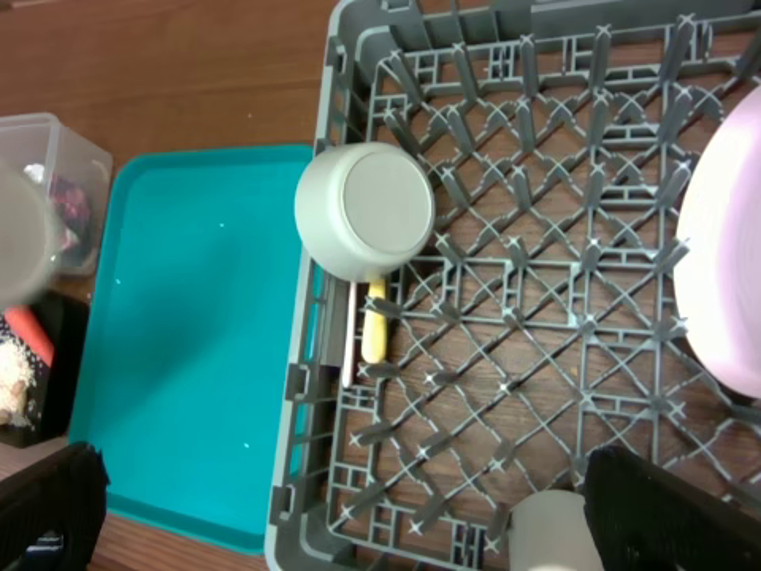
Input: Where does the pale yellow utensil at pixel (374, 322) sit laterally compared with the fingertips (meters)?
Output: 0.024 m right.
